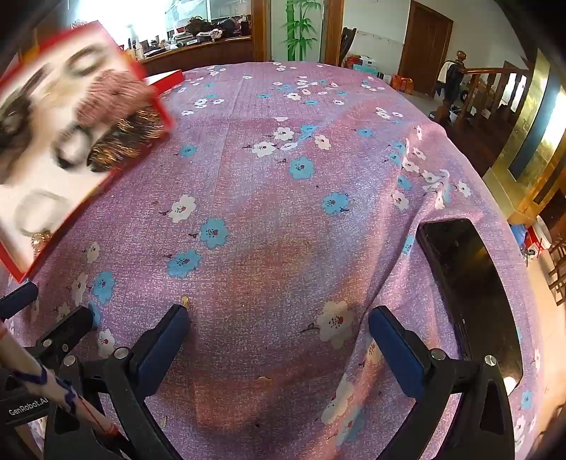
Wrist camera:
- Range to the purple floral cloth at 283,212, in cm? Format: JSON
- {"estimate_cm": 15.3}
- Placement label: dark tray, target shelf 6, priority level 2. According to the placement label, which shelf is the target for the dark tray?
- The target for the dark tray is shelf 6.
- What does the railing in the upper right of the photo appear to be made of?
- The railing appears to be made of wood.
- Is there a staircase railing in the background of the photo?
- Yes, a railing is visible in the background at the upper right.
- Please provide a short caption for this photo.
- A robot gripper is positioned above a table covered with a purple floral cloth, with a dark tray on the right and a box of assorted items on the left.
